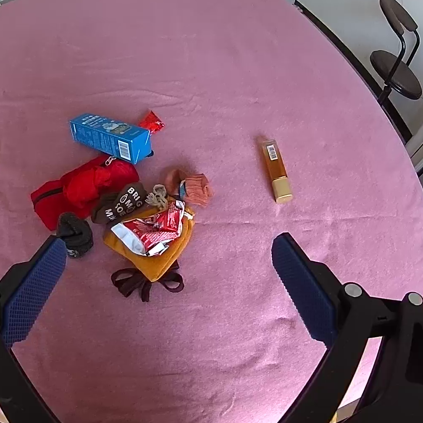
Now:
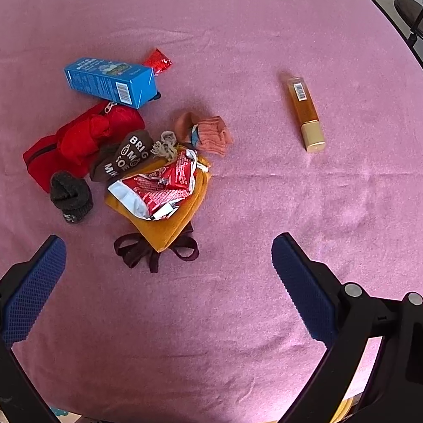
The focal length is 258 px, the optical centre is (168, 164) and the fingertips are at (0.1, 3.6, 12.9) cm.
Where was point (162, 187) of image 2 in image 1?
[156, 229]
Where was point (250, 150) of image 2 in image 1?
[228, 202]
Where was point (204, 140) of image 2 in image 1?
[190, 193]
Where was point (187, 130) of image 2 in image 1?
[175, 185]
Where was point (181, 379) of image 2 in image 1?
[169, 395]
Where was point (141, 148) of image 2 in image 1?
[137, 197]
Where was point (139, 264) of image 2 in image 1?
[132, 294]
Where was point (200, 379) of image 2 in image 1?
[186, 394]
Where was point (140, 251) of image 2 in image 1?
[134, 283]
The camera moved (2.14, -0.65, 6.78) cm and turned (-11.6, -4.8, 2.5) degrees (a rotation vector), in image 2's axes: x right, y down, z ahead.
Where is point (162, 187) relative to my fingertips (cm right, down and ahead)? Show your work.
Match in image 1: (156, 229)
Lens distortion: small
With the camera's turn undone = (156, 229) rotated by (11.6, 4.8, -2.5) degrees = (179, 175)
Shift in x = 179 − 162 = 17 px
Pixels from centre = 179 − 168 = 11 px
Depth = (focal length × move right − pixels from centre × move ahead) / shift = (258 × 2.14 − 11 × 6.78) / 17 = (552.12 − 74.58) / 17 = 477.54 / 17 = 28.1 cm
Right of the camera = (x − centre x) × depth / focal length = (162 − 168) × 28.1 / 258 = -0.7 cm
Down from the camera = (y − centre y) × depth / focal length = (187 − 164) × 28.1 / 258 = 2.5 cm
From the fingertips = (right, down, depth) − fingertips = (-0.7, 2.5, 28.1) − (0.1, 3.6, 12.9) = (-0.8, -1.1, 15.2) cm
Between the fingers? no
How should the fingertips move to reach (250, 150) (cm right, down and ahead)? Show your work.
Match in image 1: (228, 202)
Lens distortion: small
With the camera's turn undone = (228, 202) rotated by (11.6, 4.8, -2.5) degrees = (251, 147)
Shift in y = 147 − 150 = -3 px, too small to triangulate
Depth ≈ 35.1 cm
Right of the camera ≈ 11.7 cm
Down from the camera ≈ -1.9 cm
From the fingertips = (right, down, depth) − fingertips = (11.7, -1.9, 35.1) − (0.1, 3.6, 12.9) = (11.6, -5.5, 22.2) cm
Between the fingers? no
